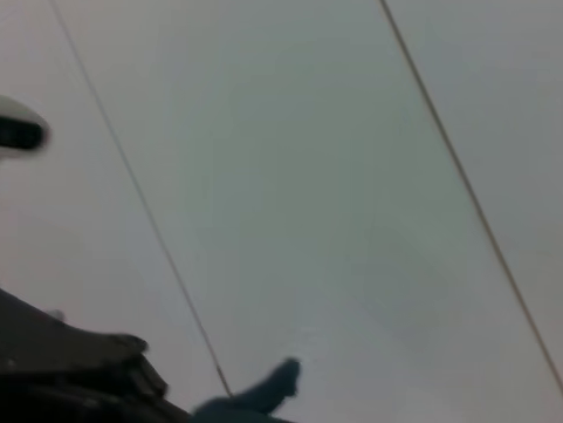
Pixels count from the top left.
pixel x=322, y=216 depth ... 62.5 centimetres.
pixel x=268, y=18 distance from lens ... 59.0 centimetres.
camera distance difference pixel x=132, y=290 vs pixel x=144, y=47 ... 16.4 centimetres.
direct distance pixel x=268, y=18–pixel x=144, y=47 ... 17.0 centimetres.
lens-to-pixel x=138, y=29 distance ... 70.4 centimetres.
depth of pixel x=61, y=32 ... 79.1 centimetres.
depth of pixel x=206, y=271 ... 76.3 centimetres.
